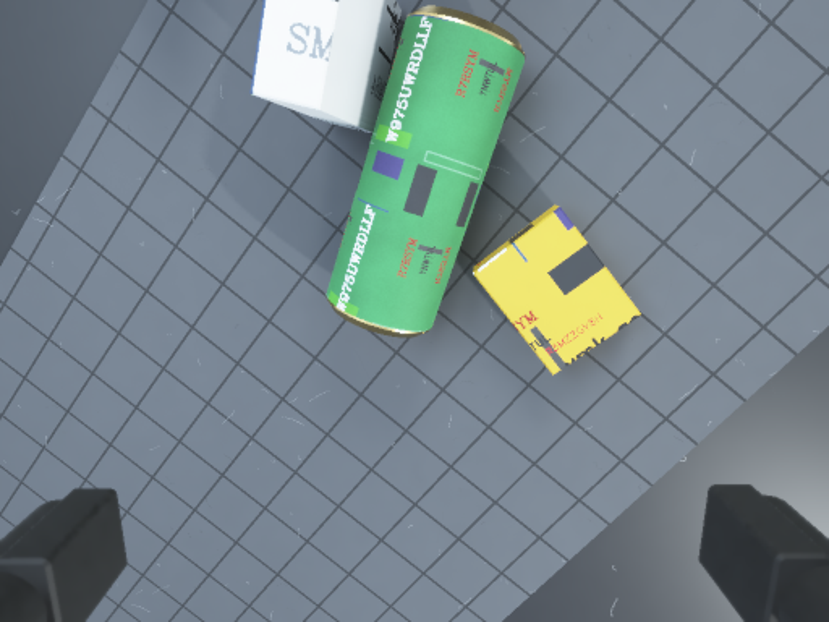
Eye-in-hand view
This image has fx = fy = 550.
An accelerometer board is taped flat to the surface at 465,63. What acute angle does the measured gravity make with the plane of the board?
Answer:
78°
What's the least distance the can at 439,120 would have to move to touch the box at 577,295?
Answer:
1.0 centimeters
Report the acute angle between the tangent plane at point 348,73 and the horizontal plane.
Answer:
90°
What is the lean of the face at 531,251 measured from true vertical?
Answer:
90°
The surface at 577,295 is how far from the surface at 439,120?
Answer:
10.2 centimeters
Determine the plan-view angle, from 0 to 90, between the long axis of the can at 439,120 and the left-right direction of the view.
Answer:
72°
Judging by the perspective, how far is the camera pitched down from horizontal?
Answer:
75°
